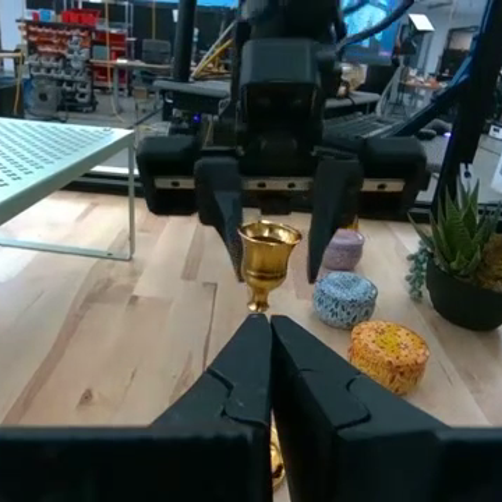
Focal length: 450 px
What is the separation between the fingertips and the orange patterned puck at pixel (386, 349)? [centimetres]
28.5cm.

